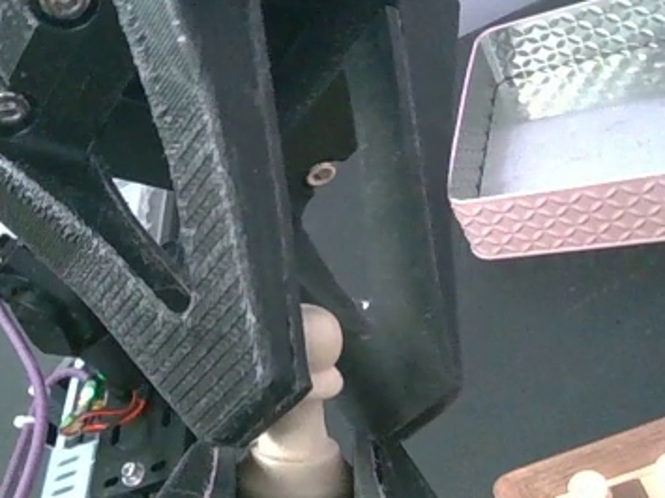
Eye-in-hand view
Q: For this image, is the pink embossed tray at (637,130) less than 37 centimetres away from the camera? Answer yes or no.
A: No.
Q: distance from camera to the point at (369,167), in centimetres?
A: 11.4
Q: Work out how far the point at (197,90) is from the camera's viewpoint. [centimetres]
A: 8.3
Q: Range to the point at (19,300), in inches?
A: 15.9
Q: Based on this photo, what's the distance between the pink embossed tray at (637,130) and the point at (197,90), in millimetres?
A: 437
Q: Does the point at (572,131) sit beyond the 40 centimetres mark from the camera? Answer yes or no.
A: Yes.
